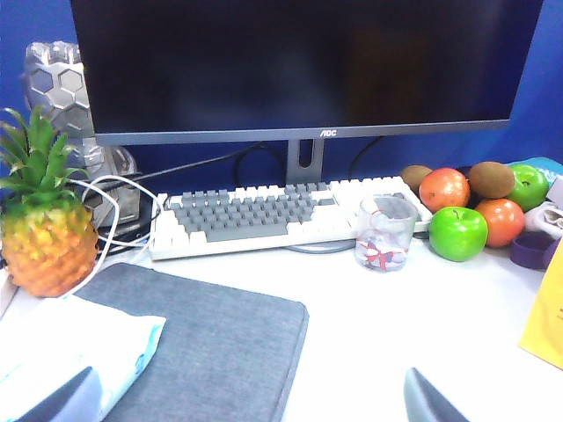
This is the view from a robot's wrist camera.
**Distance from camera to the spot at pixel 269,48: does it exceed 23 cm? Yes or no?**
yes

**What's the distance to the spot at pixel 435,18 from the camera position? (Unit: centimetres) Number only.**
53.2

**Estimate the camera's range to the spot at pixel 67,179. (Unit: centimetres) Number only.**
48.0

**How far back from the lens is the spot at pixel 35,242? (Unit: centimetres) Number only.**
43.7

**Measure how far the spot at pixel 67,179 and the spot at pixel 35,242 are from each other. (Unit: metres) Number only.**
0.084

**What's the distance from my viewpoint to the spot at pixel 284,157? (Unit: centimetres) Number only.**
72.4

